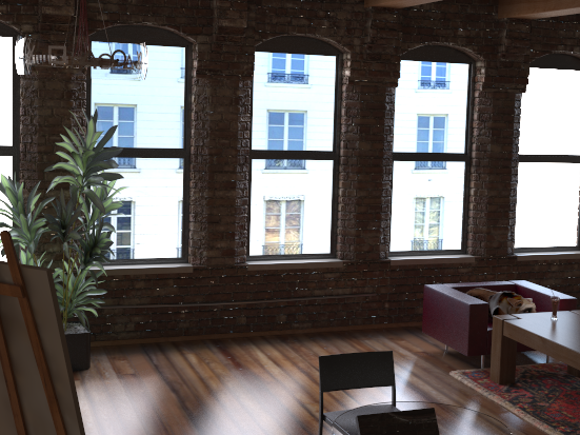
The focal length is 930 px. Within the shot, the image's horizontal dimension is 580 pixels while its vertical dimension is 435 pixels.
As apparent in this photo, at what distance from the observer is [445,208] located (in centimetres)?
955

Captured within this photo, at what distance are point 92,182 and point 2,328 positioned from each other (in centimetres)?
396

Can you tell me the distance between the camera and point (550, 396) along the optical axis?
7.10 m

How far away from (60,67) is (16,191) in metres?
2.19

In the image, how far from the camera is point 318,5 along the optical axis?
340 inches

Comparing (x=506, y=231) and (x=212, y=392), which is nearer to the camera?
(x=212, y=392)

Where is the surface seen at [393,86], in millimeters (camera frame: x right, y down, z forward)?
(1006, -1274, 9019)

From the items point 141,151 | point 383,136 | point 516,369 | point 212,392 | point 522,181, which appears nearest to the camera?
point 212,392

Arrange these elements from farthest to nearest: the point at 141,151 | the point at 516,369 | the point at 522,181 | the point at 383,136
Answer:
the point at 522,181 → the point at 383,136 → the point at 141,151 → the point at 516,369

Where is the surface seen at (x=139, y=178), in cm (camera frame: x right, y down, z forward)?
(-135, -35, 853)

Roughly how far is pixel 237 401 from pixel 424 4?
14.2 feet

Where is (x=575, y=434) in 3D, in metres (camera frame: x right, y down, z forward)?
(1.95, 1.48, 6.27)

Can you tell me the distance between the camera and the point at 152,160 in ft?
28.1

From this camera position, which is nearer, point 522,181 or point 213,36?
point 213,36

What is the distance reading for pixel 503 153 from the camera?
949cm

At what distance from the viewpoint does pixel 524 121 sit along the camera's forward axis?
9750 mm

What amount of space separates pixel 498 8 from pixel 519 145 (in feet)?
4.88

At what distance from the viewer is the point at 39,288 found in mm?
3541

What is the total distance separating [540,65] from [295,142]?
2.84 m

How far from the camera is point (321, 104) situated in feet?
29.6

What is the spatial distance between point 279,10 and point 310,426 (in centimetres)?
392

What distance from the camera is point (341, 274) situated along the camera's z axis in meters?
9.09

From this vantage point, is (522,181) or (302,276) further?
(522,181)
